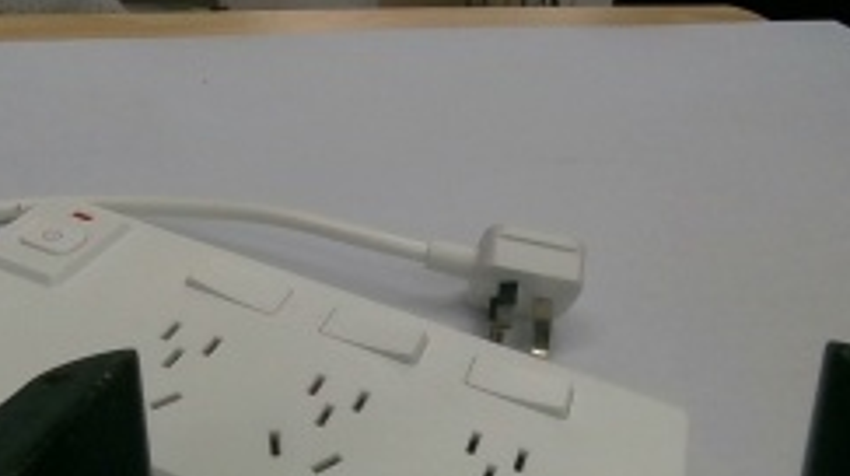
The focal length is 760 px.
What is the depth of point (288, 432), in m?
0.190
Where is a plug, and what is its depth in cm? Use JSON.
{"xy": [526, 264], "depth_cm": 25.1}
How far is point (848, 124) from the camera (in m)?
0.480
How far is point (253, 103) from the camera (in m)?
0.378
